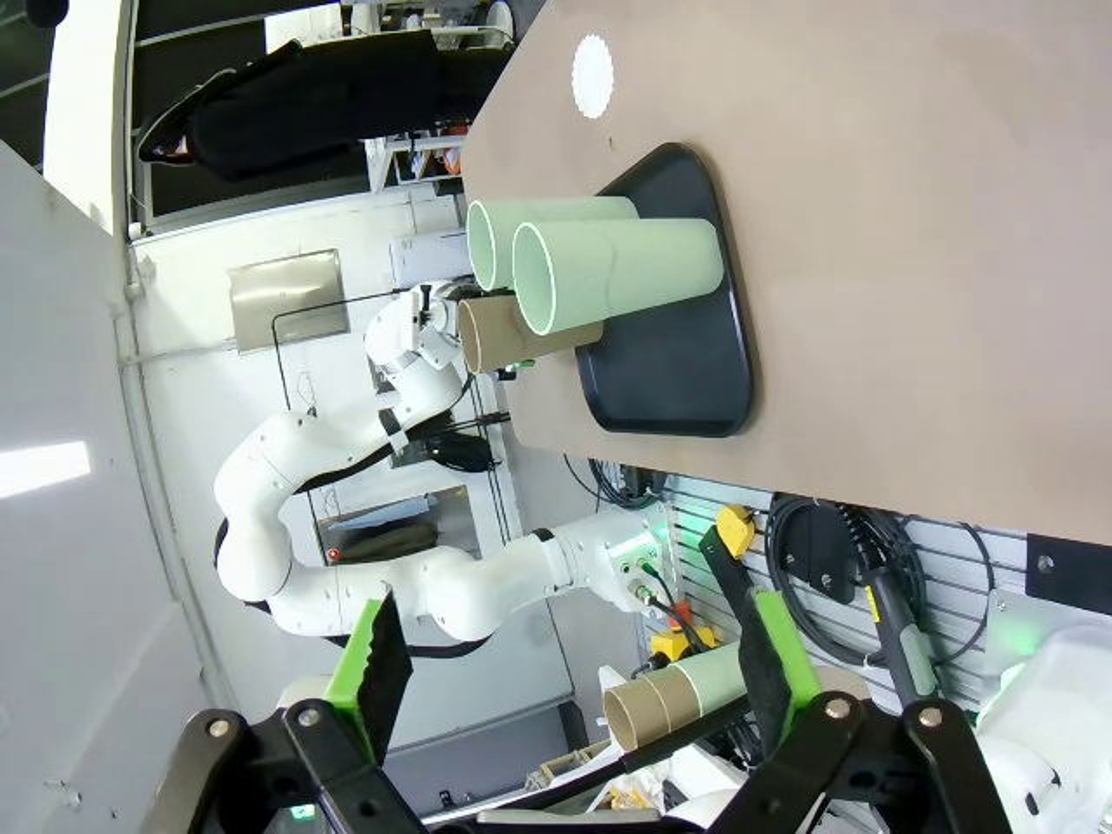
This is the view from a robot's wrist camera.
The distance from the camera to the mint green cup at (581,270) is 43.8 cm.
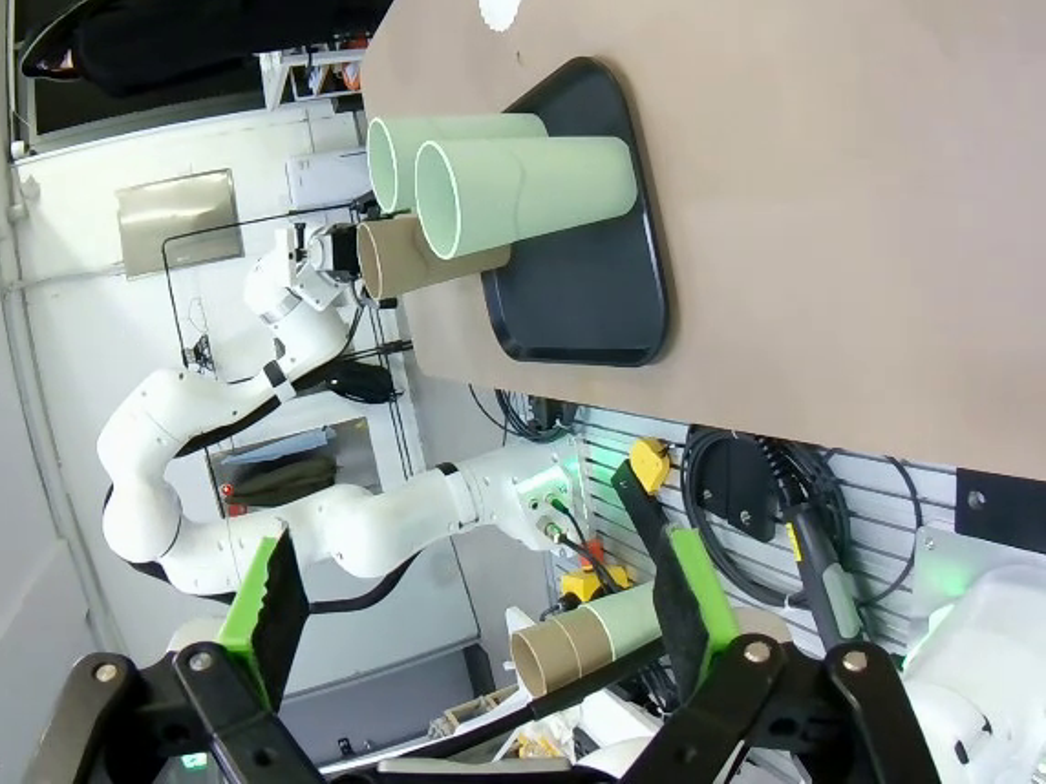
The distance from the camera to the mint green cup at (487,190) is 43.8 cm.
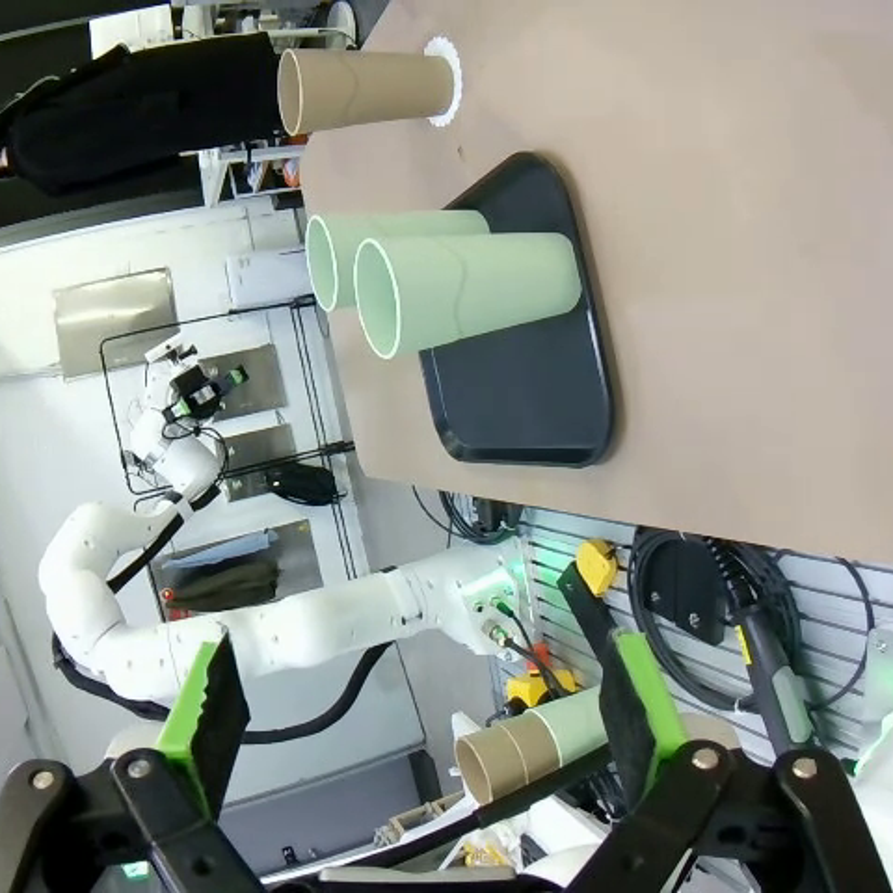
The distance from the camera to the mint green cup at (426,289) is 43.7 cm.
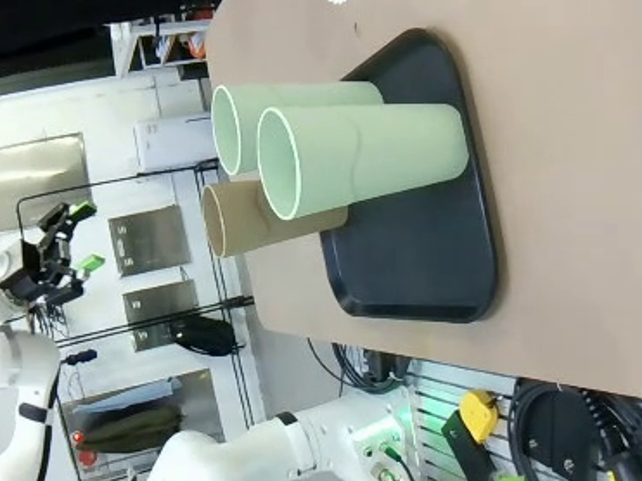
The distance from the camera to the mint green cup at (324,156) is 43.6 cm.
